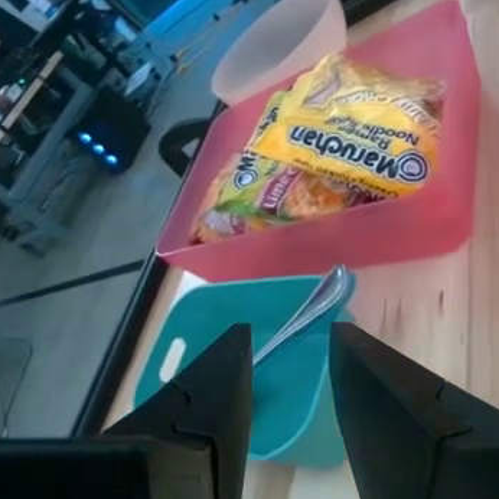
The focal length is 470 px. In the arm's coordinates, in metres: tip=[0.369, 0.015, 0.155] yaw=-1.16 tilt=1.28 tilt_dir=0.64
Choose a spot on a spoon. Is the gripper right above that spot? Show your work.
Spoon: at (313, 305)
Going straight down, the gripper lands: below the image
Offset right in the image ≈ -0.041 m
Offset up in the image ≈ 0.103 m
Image right, in the arm's axes = (cos(yaw), sin(yaw)) = (cos(-1.16), sin(-1.16)) = (0.399, -0.917)
Image up, in the arm's axes = (-sin(yaw), cos(yaw)) = (0.917, 0.399)
Move = offset right × image right + offset up × image up = -0.041 × (0.399, -0.917) + 0.103 × (0.917, 0.399) = (0.078, 0.079) m
Target = tip + move = (0.369, 0.015) + (0.078, 0.079) = (0.447, 0.094) m
Distance to move = √(0.078² + 0.079²) = 0.111 m
Lined up (within 0.02 m)? 0.111 ≥ 0.02, so no
